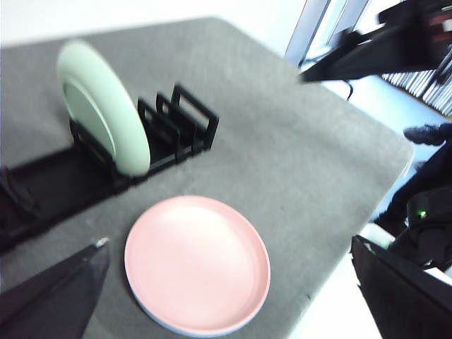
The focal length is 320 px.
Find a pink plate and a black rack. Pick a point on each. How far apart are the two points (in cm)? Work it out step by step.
Pink plate: at (196, 258), depth ≈ 46.7 cm
Black rack: at (49, 188), depth ≈ 48.2 cm
Gap across the image ≈ 24.3 cm
Depth gap = 48.2 - 46.7 = 1.5 cm
Straight-line distance = √(gap across the image² + depth gap²) = √(24.3² + 1.5²) = 24.3 cm
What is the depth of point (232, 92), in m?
0.83
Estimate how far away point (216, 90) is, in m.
0.81
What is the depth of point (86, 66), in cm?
38.5
